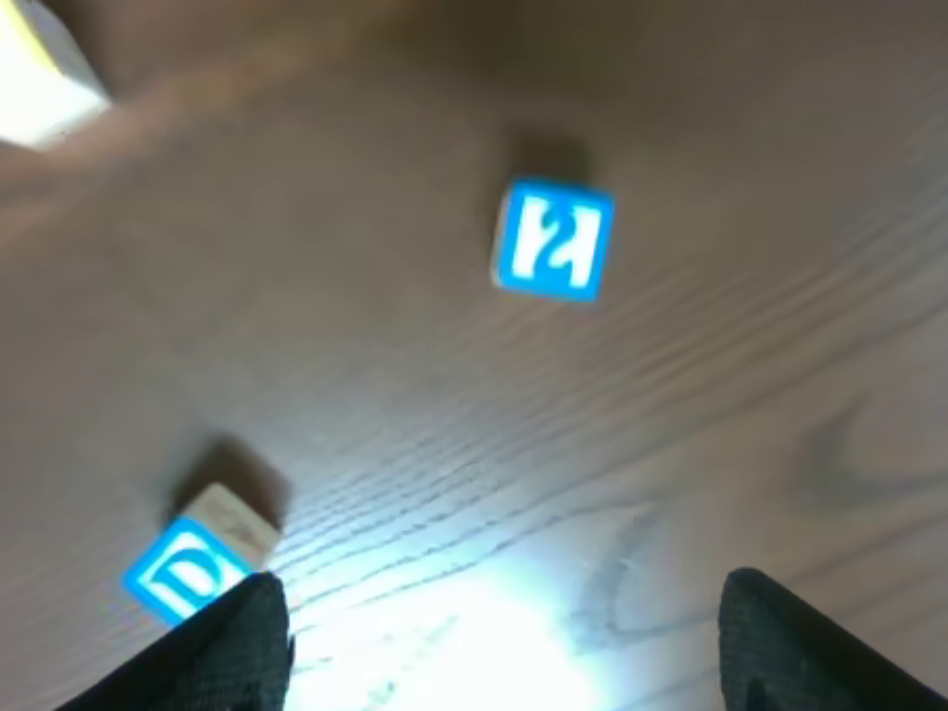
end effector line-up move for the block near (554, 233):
right: 1.6cm, then up: 2.8cm
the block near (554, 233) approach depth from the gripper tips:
11.8cm
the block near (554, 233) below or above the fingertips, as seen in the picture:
above
